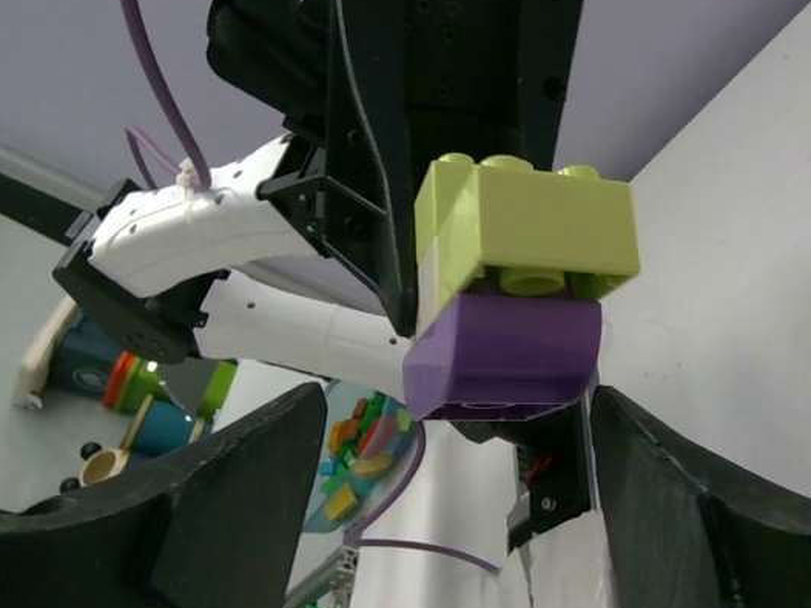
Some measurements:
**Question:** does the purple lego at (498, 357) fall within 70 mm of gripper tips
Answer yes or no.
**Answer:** yes

